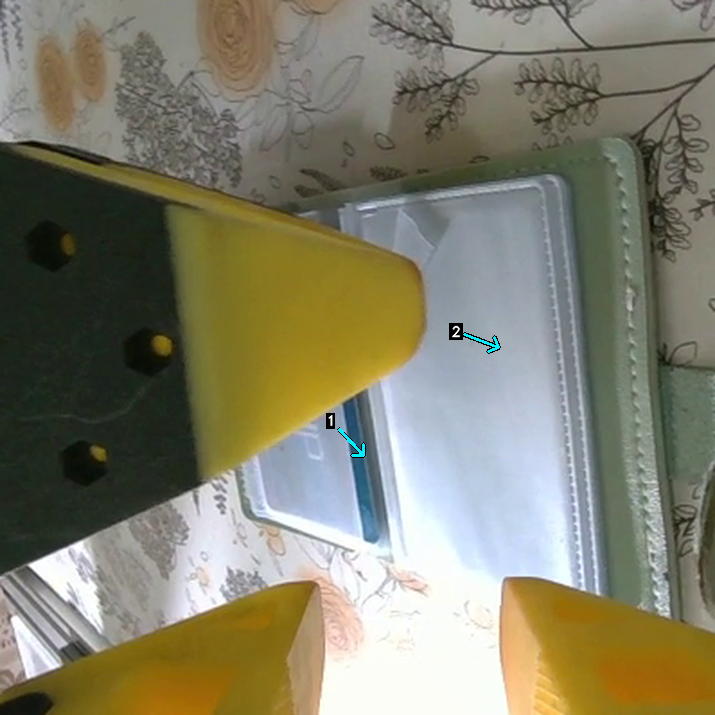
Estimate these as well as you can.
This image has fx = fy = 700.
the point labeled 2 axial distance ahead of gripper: 6.2 cm
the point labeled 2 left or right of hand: right
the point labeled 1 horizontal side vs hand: left
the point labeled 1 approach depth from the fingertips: 8.8 cm
